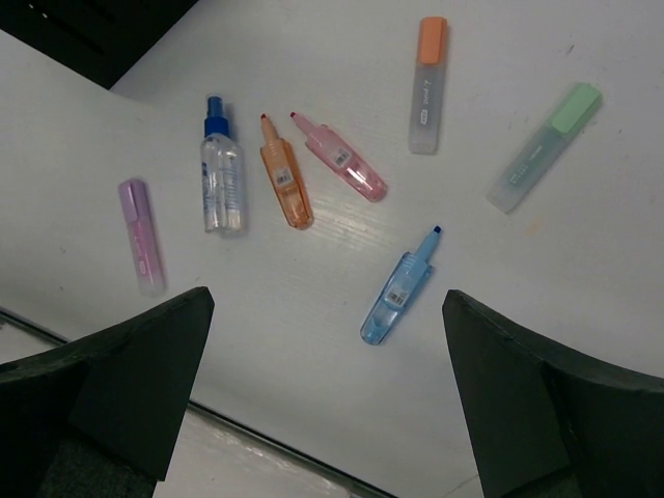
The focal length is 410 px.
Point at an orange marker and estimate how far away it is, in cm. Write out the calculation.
Pixel: (277, 156)
Edges: (263, 114), (303, 228)
Size in pixels = √((303 − 263)² + (228 − 114)²) = 121 px
Physical size ≈ 11.6 cm
Depth = focal length × physical size / size in pixels = 410 × 11.6 / 121 = 39.3 cm
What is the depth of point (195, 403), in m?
0.38
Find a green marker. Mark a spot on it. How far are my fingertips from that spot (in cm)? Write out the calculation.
Where the fingertips would meet: pixel (325, 298), depth ≈ 14.9 cm
Green marker: pixel (582, 103), depth ≈ 31.5 cm
Forward = object depth − fingertip depth = 31.5 − 14.9 = 16.6 cm
Right of the fingertips ≈ 19.4 cm
Down from the fingertips ≈ -13.1 cm
Total distance = √(forward² + right² + down²) = √(16.6² + 19.4² + (-13.1)²) = 28.7 cm
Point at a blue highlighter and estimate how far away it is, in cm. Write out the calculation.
Pixel: (411, 274)
Edges: (368, 342), (440, 227)
Size in pixels = √((440 − 368)² + (342 − 227)²) = 136 px
Physical size ≈ 11.4 cm
Depth = focal length × physical size / size in pixels = 410 × 11.4 / 136 = 34.4 cm
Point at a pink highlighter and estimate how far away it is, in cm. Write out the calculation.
Pixel: (326, 144)
Edges: (292, 113), (382, 197)
Size in pixels = √((382 − 292)² + (197 − 113)²) = 123 px
Physical size ≈ 11.5 cm
Depth = focal length × physical size / size in pixels = 410 × 11.5 / 123 = 38.3 cm
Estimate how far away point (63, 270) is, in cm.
42.6
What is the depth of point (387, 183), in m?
0.36
